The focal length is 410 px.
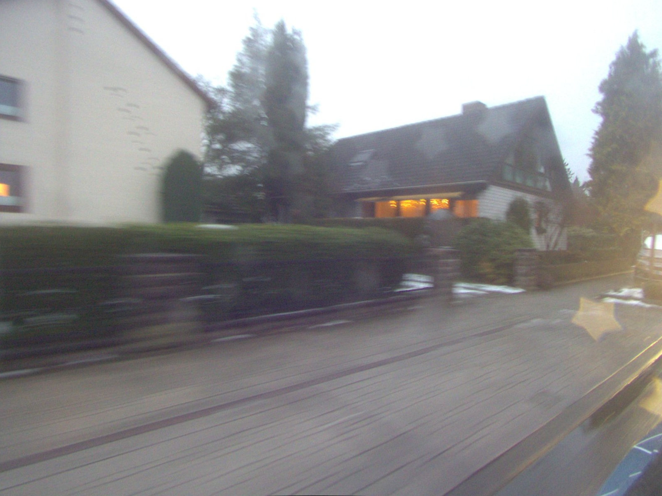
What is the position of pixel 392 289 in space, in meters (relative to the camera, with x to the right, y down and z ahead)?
(1.25, 0.80, 8.43)

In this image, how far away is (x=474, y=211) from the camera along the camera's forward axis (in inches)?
717

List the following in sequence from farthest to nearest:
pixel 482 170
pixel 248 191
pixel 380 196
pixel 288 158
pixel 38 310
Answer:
pixel 248 191 > pixel 288 158 > pixel 380 196 > pixel 482 170 > pixel 38 310

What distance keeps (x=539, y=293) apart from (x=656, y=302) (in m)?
2.61

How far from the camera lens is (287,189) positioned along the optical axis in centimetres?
2215

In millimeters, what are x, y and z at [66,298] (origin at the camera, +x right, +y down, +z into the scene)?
(-2954, 539, 4495)

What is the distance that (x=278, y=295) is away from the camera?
20.9 feet

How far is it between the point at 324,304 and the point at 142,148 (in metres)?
12.6

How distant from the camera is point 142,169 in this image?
15.9 metres

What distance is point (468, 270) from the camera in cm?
1369

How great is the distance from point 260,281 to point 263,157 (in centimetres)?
1633

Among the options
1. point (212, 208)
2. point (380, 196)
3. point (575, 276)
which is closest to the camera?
point (575, 276)

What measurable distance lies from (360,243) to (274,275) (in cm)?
192

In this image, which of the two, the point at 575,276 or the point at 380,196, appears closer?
the point at 575,276

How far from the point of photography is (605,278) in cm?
1586

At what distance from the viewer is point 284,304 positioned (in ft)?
22.9

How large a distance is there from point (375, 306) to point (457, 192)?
10301mm

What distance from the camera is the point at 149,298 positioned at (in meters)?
4.73

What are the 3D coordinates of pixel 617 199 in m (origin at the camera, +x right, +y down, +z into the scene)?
(14.37, -2.37, 21.13)

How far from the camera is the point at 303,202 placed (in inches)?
742

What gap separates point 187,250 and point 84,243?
1.23m

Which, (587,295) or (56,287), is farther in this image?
(587,295)

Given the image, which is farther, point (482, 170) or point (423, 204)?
point (423, 204)
